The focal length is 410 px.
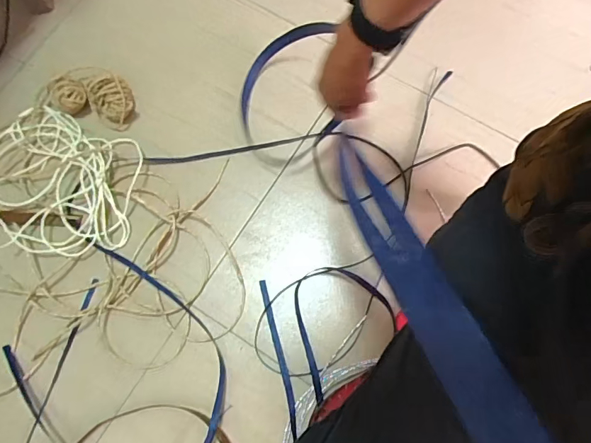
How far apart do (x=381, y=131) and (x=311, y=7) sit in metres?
0.345

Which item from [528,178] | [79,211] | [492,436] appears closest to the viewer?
[492,436]

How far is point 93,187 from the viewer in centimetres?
77.8

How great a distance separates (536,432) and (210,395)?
55.3cm

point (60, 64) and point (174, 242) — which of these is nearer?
point (174, 242)

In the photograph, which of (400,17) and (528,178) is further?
(400,17)

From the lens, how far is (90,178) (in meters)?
0.785

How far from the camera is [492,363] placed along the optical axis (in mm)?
294

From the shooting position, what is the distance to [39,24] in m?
0.916

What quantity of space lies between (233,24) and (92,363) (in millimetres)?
731

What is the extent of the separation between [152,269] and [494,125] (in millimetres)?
722

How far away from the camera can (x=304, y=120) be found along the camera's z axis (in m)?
0.832

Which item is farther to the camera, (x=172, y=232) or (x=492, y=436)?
(x=172, y=232)

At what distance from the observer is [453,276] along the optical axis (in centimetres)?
34.1

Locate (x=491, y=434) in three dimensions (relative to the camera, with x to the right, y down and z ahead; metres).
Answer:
(0.134, 0.147, 0.284)

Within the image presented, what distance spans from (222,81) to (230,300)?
0.454m

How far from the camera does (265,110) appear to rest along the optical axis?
0.839m

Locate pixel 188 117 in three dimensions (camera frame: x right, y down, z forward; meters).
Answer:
(-0.220, -0.215, 0.853)

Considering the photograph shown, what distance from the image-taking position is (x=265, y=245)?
30.58 inches

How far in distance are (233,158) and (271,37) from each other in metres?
0.291

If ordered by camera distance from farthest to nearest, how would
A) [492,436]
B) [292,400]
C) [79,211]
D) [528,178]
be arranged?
[79,211], [292,400], [528,178], [492,436]

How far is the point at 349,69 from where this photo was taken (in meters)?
0.471

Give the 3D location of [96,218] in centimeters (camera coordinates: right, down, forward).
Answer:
(-37.1, -0.6, 77.3)
